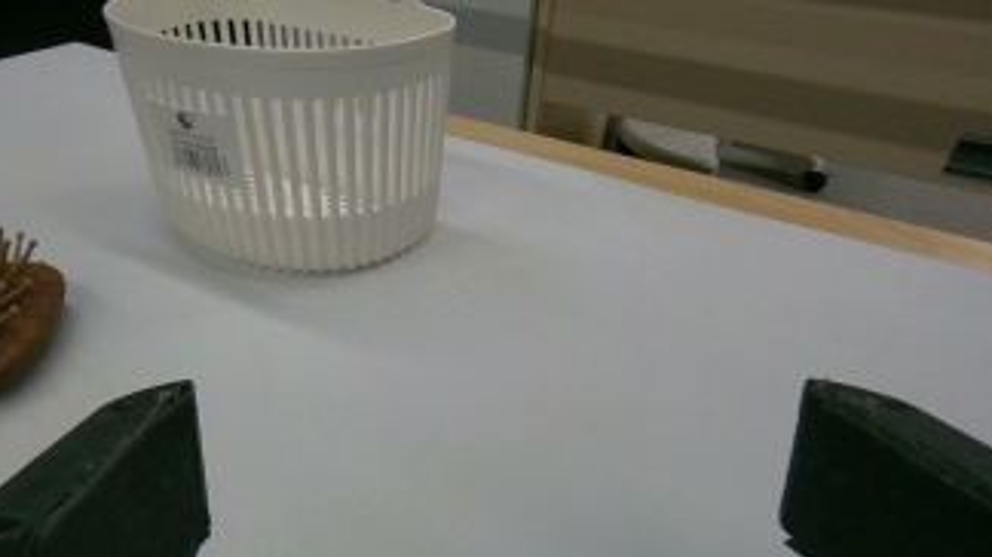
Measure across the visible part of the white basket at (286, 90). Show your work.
Real span ≈ 13.5 cm
Edge pixels: (142, 136), (442, 136)
Apparent span = 442 − 142 = 300 px
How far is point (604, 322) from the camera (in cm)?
29.1
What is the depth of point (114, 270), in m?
0.31
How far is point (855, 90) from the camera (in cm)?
117.0
